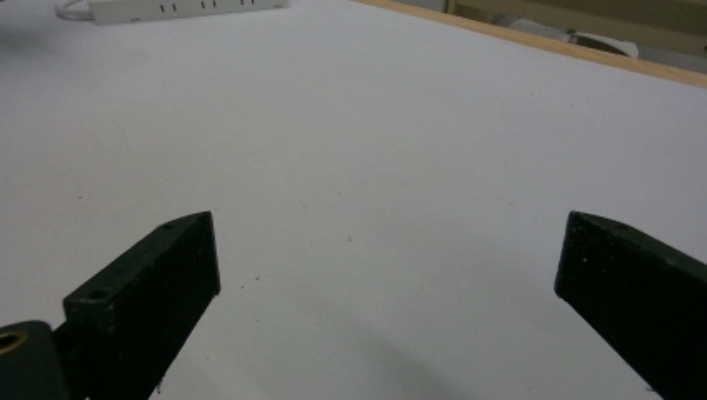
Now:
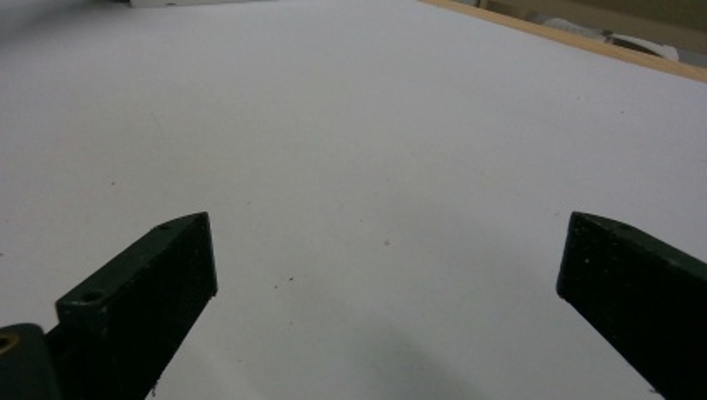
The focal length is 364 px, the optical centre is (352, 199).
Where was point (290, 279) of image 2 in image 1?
[257, 279]
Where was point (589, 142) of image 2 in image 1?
[545, 134]
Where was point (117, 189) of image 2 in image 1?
[84, 202]
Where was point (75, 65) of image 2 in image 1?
[40, 83]
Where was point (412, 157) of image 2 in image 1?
[376, 156]
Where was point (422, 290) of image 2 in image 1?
[385, 282]
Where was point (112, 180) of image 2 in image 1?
[78, 194]
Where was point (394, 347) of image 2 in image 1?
[358, 337]
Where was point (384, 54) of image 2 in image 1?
[349, 59]
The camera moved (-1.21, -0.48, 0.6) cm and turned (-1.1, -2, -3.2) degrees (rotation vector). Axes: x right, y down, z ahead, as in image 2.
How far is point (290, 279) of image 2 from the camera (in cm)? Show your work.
Same point in image 1: (257, 279)
Lens distortion: small
Without the rotation = (257, 279) rotated by (1.1, 2, 3.2) degrees = (267, 266)
Shift in x = 267 - 290 = -23 px
Pixels from centre = 267 - 352 = -85 px
Depth = (focal length * move right - pixels from centre * move ahead) / shift = (364 * (-1.21) - (-85) * 0.6) / (-23) = (-440.44 - (-51)) / (-23) = -389.44 / (-23) = 16.9 cm
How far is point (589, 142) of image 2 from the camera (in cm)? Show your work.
Same point in image 1: (545, 134)
Lens distortion: small
Without the rotation = (545, 134) rotated by (1.1, 2, 3.2) degrees = (566, 137)
Shift in x = 566 - 589 = -23 px
Pixels from centre = 566 - 352 = 214 px
Depth = (focal length * move right - pixels from centre * move ahead) / shift = (364 * (-1.21) - 214 * 0.6) / (-23) = (-440.44 - 128.4) / (-23) = -568.84 / (-23) = 24.7 cm
